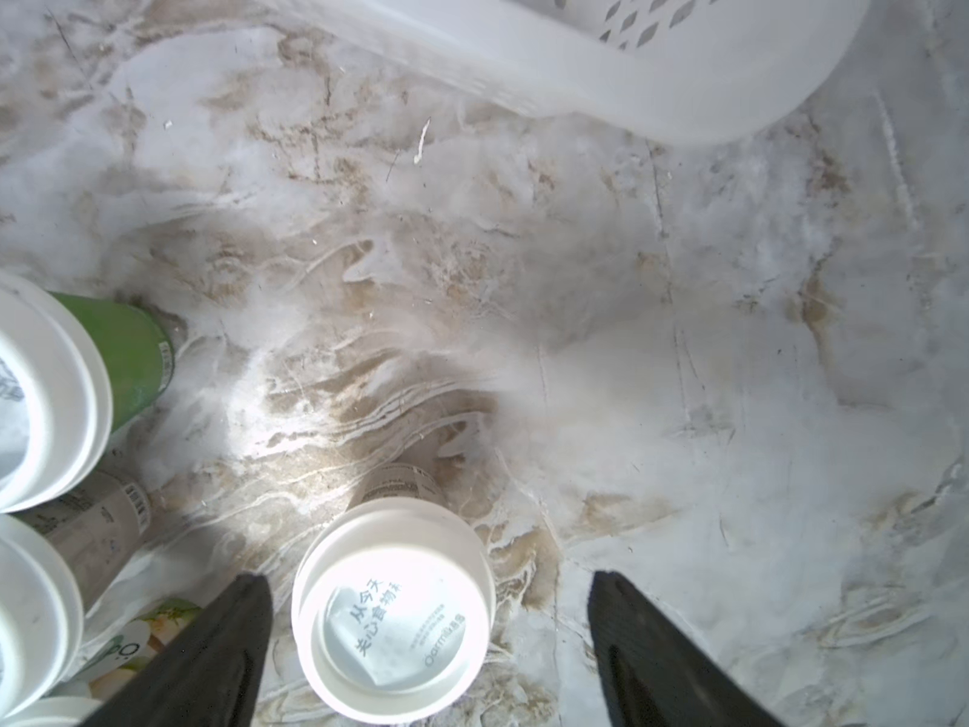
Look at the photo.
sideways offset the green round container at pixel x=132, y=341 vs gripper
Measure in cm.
About 12 cm to the left.
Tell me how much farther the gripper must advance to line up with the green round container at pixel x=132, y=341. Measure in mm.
The green round container at pixel x=132, y=341 is 83 mm ahead.
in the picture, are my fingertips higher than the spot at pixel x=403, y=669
Yes.
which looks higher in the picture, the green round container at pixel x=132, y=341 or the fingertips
The green round container at pixel x=132, y=341 is higher in the picture.
